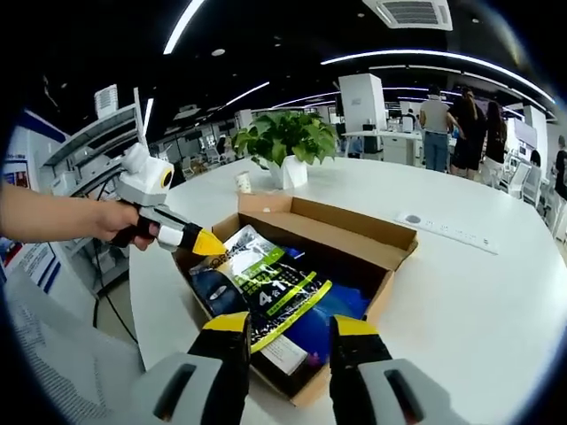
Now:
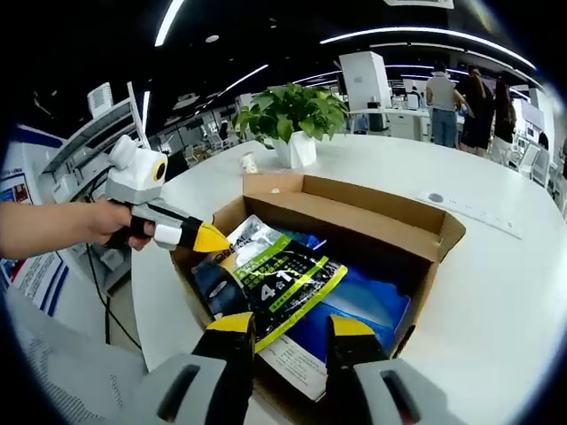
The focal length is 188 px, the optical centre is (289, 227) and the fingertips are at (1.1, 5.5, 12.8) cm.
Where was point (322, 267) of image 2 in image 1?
[310, 281]
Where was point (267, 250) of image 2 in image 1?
[261, 260]
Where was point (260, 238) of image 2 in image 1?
[255, 248]
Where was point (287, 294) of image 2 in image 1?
[282, 302]
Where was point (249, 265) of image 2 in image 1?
[247, 273]
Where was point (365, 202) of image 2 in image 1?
[343, 222]
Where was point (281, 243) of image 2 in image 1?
[274, 255]
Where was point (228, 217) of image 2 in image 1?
[224, 230]
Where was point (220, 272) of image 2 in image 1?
[218, 276]
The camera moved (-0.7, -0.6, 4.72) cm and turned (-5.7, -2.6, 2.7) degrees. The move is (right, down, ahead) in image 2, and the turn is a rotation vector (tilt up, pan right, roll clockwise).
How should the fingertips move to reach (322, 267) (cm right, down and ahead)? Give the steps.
In image 1: (310, 281)
Lens distortion: small
Without the rotation = (310, 281) rotated by (5.7, 2.6, -2.7) degrees = (320, 260)
Parallax in y = 260 - 267 = -7 px, too small to triangulate
Estimated depth ≈ 16.7 cm
Right of the camera = (x - centre x) * depth / focal length = (322 - 289) * 16.7 / 188 = 2.9 cm
Down from the camera = (y - centre y) * depth / focal length = (267 - 227) * 16.7 / 188 = 3.6 cm
Offset = (right, down, depth) - fingertips = (2.9, 3.6, 16.7) - (1.1, 5.5, 12.8) = (1.8, -1.9, 3.9) cm
Between the fingers? no
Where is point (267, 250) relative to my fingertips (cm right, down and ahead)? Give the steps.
In image 1: (261, 260)
Lens distortion: too large to triangulate
Estimated depth ≈ 20.3 cm
Right of the camera = (x - centre x) * depth / focal length = (267 - 289) * 20.3 / 188 = -2.4 cm
Down from the camera = (y - centre y) * depth / focal length = (250 - 227) * 20.3 / 188 = 2.5 cm
Offset = (right, down, depth) - fingertips = (-2.4, 2.5, 20.3) - (1.1, 5.5, 12.8) = (-3.5, -3.0, 7.5) cm
Between the fingers? no
